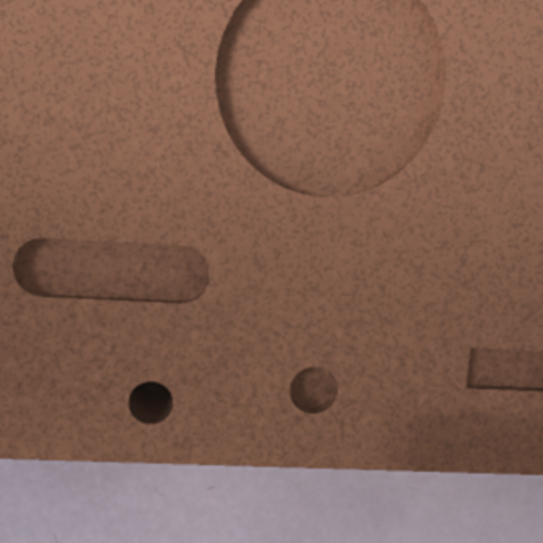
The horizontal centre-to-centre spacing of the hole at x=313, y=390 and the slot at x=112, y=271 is 2 inches.
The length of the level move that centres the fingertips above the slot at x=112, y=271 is 2 inches.
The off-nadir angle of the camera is 10 deg.
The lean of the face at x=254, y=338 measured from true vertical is 90 deg.
